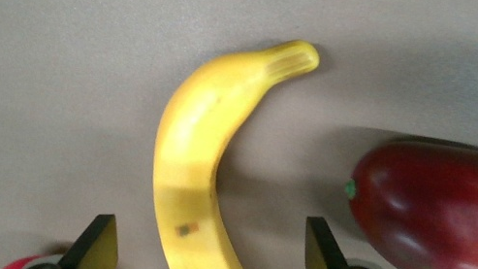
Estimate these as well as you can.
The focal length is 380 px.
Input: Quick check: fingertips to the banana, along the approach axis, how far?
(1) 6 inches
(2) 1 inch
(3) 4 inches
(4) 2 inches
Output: 2
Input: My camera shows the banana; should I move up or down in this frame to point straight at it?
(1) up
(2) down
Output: 1
